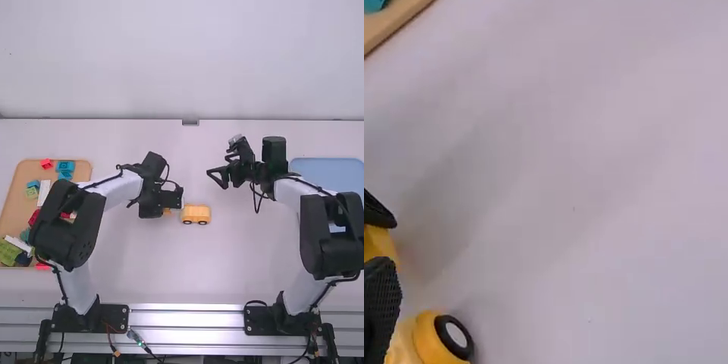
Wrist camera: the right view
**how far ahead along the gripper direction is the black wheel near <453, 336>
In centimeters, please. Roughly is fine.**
~8 cm.

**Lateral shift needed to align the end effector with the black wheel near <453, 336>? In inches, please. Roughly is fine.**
Left 3 in.

